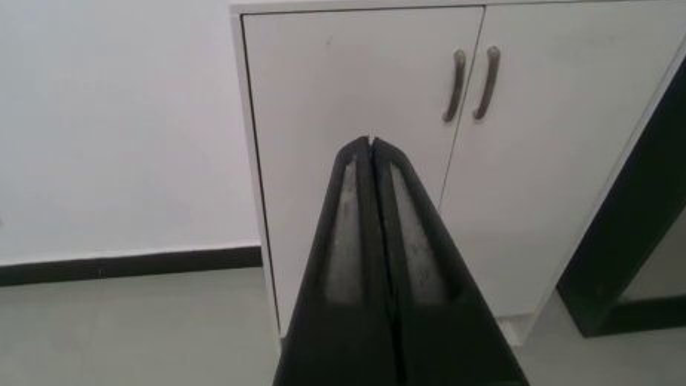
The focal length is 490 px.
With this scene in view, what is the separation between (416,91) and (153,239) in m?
0.755

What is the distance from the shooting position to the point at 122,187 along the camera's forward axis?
0.946 m

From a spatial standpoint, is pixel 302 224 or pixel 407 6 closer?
pixel 407 6

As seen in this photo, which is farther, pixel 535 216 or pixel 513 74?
pixel 535 216

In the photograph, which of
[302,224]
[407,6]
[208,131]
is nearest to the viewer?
[407,6]

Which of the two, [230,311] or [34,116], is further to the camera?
[230,311]

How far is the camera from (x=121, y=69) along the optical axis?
0.770 m

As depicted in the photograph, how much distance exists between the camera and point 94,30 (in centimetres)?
72.2

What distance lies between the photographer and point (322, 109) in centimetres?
53.6

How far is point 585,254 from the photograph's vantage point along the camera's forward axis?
1.017m

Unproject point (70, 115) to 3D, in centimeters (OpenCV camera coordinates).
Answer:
(-46.7, -13.4, 81.7)

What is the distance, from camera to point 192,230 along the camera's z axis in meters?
1.060

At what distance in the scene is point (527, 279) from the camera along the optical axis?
86.9 cm

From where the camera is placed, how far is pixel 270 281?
0.743 metres

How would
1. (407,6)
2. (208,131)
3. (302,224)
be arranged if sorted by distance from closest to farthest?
(407,6), (302,224), (208,131)

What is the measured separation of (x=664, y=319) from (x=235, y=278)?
96.1 cm

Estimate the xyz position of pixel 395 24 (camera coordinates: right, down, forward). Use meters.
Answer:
(0.052, -0.168, 0.481)

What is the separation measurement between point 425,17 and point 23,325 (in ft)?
3.474

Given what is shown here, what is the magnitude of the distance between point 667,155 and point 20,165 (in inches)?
43.94

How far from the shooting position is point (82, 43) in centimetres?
73.4

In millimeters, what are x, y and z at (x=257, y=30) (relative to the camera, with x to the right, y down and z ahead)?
(-81, -154, 455)

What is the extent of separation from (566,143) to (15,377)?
43.27 inches

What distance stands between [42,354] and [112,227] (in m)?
0.294
